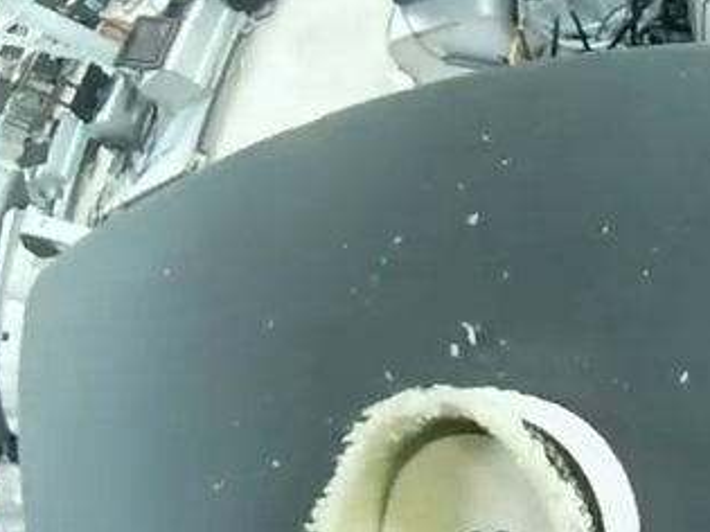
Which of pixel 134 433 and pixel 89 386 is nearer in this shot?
pixel 134 433

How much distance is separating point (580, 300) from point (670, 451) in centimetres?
5.1

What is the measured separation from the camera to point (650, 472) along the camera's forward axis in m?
0.10

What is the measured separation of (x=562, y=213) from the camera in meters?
0.14

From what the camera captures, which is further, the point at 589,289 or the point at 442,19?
the point at 442,19

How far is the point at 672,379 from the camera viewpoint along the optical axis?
10.5 centimetres

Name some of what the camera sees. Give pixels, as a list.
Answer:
- shoe [431, 467]

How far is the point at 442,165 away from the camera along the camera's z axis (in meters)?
0.17

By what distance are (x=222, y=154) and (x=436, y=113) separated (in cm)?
158.8

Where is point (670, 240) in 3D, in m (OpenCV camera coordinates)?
(0.088, -0.011, 0.115)

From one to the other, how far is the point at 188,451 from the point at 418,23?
83.7 centimetres

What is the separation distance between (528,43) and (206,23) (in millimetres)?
1405

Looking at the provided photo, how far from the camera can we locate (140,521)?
235mm

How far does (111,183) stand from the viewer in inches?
82.87

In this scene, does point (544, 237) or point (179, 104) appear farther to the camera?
point (179, 104)

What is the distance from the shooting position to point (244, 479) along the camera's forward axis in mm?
187

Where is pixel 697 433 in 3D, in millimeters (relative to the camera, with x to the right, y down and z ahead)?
(89, 42, 96)

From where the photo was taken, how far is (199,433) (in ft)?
0.69
